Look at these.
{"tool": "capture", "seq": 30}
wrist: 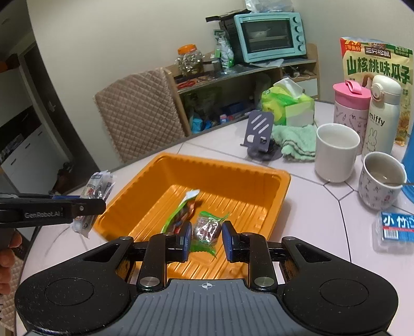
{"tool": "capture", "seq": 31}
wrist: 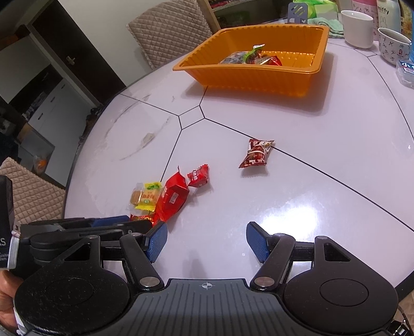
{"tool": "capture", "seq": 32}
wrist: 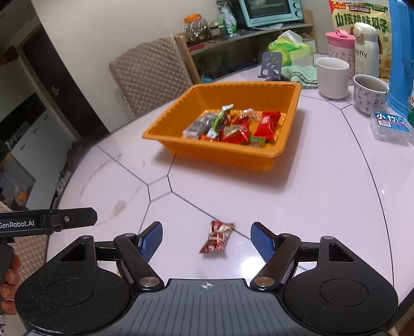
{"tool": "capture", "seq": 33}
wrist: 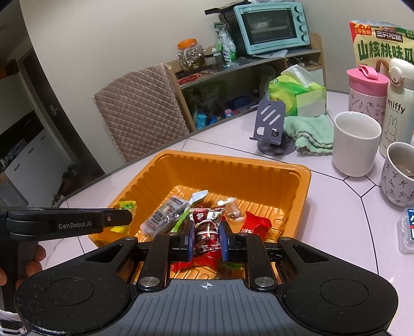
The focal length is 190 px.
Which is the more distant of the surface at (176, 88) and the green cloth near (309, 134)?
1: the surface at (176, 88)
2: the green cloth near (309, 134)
1
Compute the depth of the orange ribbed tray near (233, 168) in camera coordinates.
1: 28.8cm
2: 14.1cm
1
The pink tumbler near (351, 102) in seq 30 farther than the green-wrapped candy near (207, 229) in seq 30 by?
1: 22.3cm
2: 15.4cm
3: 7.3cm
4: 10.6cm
2
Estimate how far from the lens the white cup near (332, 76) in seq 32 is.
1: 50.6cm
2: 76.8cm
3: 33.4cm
3
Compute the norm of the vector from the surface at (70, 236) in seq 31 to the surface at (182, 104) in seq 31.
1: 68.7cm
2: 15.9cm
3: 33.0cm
3
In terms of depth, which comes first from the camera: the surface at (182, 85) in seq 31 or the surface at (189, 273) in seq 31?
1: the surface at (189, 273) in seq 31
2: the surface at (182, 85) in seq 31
1
